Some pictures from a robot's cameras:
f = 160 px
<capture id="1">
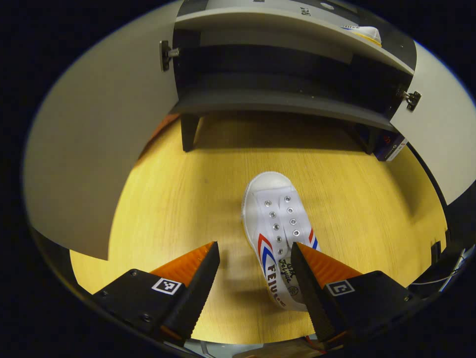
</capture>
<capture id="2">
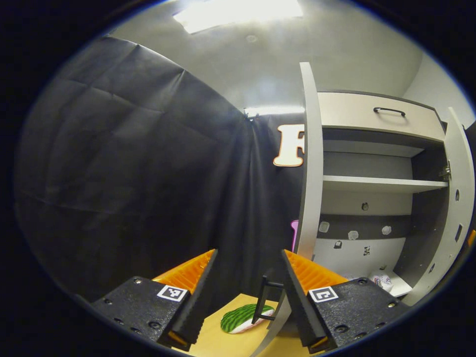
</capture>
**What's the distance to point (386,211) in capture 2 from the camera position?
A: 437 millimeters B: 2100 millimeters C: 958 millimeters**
A

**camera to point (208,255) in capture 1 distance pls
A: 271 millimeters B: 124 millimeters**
B

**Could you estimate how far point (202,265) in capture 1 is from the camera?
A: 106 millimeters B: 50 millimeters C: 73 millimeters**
A

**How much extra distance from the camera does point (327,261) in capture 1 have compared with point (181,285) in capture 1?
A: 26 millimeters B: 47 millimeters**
A

